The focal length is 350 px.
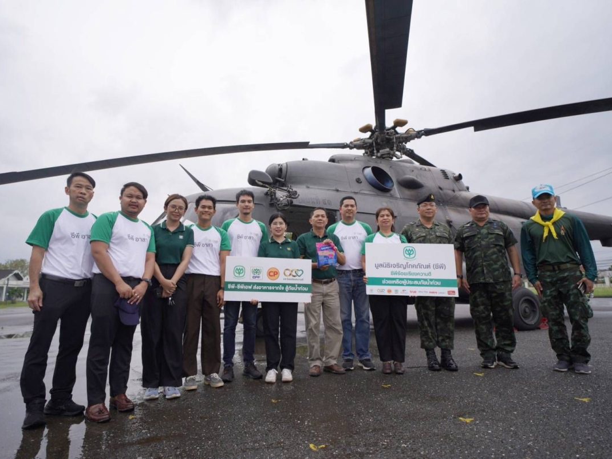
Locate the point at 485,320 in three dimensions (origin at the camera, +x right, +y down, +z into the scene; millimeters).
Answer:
(2164, 1102, 4253)

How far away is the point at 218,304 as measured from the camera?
149 inches

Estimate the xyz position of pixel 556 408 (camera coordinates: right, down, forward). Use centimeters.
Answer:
(189, 135, 268)

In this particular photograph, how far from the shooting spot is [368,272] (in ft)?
13.2

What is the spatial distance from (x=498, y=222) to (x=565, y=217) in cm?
67

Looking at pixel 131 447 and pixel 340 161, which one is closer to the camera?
pixel 131 447

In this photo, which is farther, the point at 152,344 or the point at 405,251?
the point at 405,251

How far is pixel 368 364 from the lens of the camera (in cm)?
404

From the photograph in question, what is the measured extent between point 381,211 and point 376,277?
91 cm

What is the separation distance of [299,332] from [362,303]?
406 centimetres

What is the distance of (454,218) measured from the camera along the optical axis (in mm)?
8129

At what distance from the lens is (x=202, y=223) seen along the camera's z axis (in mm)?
3918

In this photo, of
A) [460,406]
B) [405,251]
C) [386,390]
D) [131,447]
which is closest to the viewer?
[131,447]

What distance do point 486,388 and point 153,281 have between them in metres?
3.29

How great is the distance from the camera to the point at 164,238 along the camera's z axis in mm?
3492

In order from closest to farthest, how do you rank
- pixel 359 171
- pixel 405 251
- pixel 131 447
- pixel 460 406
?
pixel 131 447 → pixel 460 406 → pixel 405 251 → pixel 359 171

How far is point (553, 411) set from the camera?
2.63m

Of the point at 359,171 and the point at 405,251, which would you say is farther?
the point at 359,171

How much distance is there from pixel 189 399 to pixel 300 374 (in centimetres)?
130

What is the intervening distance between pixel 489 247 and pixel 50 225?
4.62m

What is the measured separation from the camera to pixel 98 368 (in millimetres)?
2855

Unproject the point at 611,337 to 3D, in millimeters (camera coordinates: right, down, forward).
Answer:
(5010, 1771, 5844)

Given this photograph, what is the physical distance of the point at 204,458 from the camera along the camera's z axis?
2.02 meters
